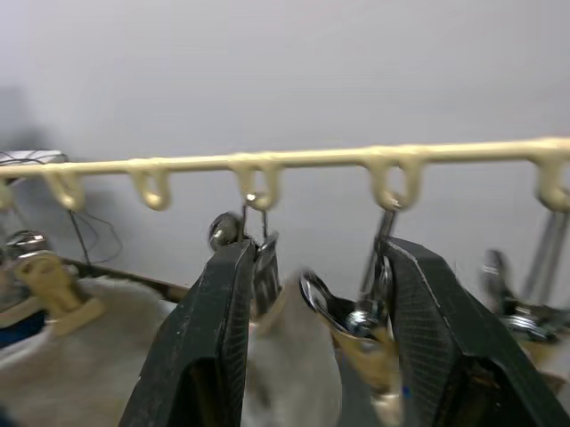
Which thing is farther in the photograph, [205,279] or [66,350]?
[66,350]

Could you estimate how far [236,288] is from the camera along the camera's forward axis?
0.246ft

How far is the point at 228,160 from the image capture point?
14.3 cm

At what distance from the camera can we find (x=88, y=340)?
0.522 ft

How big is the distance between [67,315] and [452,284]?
0.522 ft

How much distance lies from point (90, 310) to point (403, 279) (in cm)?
14.3

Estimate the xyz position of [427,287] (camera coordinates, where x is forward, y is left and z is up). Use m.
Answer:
(0.073, -0.030, -0.016)

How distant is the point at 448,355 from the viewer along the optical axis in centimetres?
6.3

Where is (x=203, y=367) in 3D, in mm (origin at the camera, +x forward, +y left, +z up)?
(61, 14, -28)

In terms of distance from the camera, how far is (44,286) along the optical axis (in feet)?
0.49

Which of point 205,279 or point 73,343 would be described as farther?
point 73,343

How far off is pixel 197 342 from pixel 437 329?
46 millimetres

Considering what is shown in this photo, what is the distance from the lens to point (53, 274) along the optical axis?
0.15 metres

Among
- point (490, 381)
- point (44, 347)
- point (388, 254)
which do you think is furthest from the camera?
point (44, 347)

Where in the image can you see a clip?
(266, 283)

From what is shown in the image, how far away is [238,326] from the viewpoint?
0.07 meters

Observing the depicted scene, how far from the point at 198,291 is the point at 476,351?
0.178 ft

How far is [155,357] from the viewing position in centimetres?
6.2
